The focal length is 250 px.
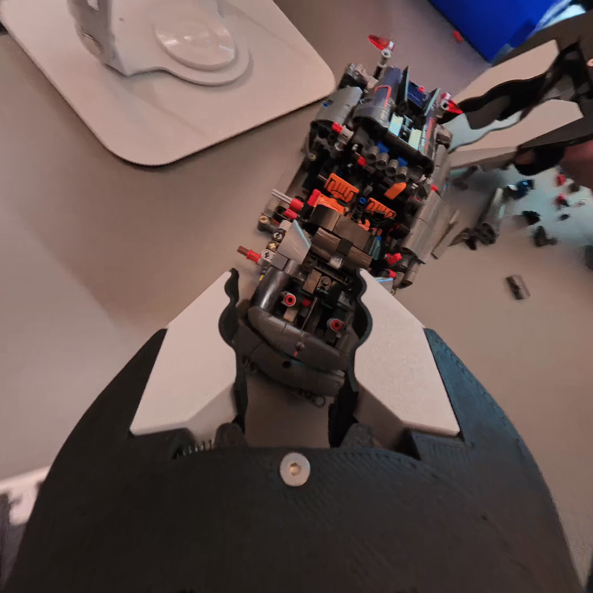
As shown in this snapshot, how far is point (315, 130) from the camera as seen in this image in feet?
0.630

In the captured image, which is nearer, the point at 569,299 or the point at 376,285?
the point at 376,285

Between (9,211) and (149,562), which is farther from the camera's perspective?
(9,211)

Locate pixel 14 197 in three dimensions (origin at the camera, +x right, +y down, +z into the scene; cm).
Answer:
(-17.2, -6.0, 15.1)

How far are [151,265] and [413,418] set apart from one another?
168 mm

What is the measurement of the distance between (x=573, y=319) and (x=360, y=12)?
0.428m

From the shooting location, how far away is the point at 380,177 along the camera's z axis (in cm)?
17.6

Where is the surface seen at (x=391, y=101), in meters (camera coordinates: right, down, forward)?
(0.069, -0.142, 0.181)

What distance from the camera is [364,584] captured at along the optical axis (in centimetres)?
3.7

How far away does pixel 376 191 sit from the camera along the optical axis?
185 mm

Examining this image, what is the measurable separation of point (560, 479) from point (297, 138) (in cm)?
36.7

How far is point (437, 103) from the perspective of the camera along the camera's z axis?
207mm

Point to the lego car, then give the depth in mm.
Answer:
(369,192), 182 mm

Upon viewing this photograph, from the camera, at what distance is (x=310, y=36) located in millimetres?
264

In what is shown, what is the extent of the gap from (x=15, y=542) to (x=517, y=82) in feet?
1.463

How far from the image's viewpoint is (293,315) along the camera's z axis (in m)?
0.149

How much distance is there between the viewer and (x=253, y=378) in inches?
6.41

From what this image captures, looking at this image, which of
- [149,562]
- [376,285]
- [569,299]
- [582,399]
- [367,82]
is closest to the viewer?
[149,562]
